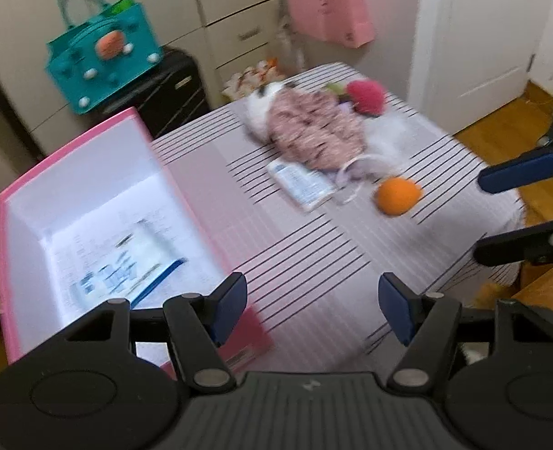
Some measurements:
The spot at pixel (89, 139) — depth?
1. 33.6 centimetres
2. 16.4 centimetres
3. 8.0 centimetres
1. 33.6 centimetres

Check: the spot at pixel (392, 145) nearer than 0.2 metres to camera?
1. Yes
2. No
2. No

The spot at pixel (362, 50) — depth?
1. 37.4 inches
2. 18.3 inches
1. 37.4 inches

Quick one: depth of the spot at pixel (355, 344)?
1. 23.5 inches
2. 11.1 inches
2. 11.1 inches

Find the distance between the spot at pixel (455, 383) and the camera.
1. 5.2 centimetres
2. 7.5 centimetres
1. 5.2 centimetres

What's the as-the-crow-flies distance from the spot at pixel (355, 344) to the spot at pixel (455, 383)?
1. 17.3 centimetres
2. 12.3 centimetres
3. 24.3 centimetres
3. 24.3 centimetres

